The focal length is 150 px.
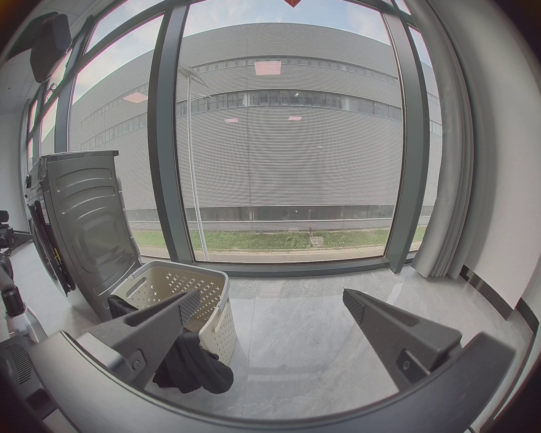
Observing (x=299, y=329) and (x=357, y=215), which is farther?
(x=357, y=215)

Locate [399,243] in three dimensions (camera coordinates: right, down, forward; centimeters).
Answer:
(87.0, 18.7, 83.7)

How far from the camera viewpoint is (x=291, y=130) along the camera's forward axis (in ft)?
2.38

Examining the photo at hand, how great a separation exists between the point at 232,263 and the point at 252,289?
249 millimetres

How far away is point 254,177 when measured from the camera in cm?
81.0

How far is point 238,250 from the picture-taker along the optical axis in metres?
0.97

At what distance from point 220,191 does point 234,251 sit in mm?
403

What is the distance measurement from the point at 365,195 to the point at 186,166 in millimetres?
1085

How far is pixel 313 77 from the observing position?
0.61 meters

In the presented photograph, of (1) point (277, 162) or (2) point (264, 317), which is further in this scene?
(1) point (277, 162)

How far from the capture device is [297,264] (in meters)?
1.00

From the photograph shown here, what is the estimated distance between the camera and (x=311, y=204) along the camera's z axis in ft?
2.84

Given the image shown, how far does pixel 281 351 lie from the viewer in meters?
0.50

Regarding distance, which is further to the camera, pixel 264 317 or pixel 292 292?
pixel 292 292

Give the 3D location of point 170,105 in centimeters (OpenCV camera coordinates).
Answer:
(-54.9, -60.9, 62.3)

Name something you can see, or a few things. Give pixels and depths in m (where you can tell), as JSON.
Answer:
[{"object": "basket", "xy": [179, 284], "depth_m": 0.532}, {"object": "clothes", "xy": [191, 365]}, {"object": "curtain", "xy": [450, 163]}]

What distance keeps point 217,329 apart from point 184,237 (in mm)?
705

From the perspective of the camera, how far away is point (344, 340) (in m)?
0.51
